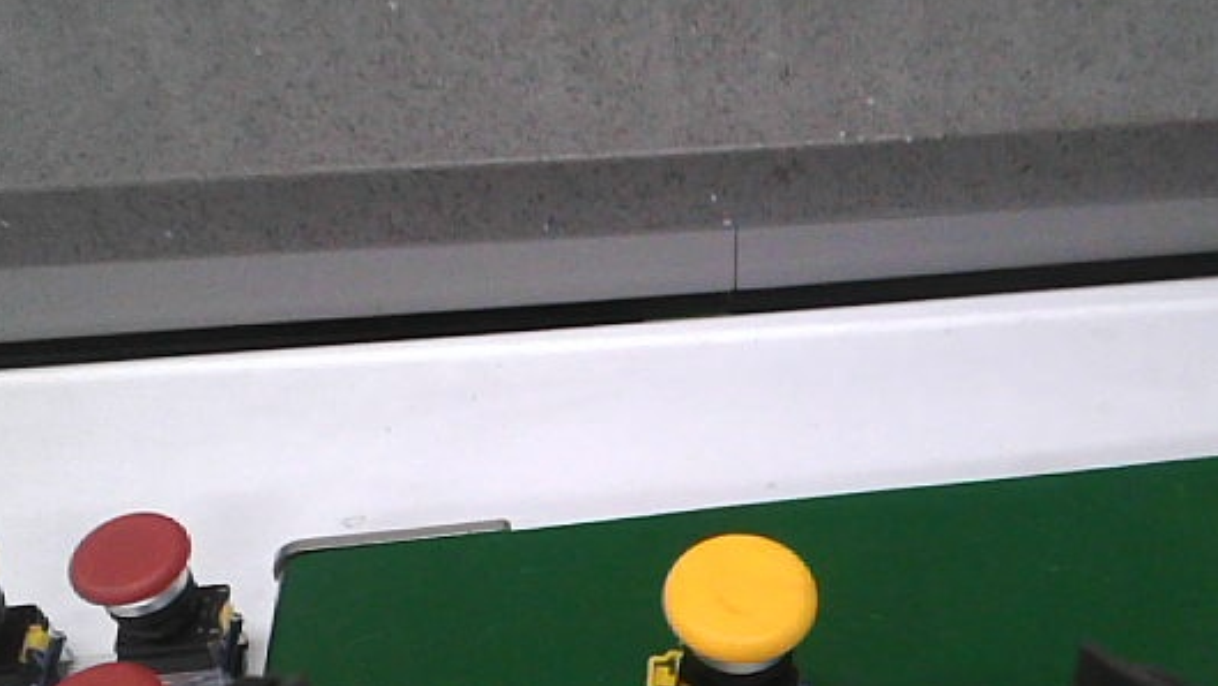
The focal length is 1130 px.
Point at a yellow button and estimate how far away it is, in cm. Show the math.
Position in the image: (740, 597)
Opposite edges: (664, 598), (816, 598)
Size in pixels = 816 - 664 = 152 px
Real size ≈ 3.8 cm
Distance = focal length · real size / size in pixels = 1130 · 3.8 / 152 = 28.2 cm
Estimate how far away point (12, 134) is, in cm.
51.1
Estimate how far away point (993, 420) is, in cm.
51.7
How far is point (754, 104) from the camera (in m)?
0.521
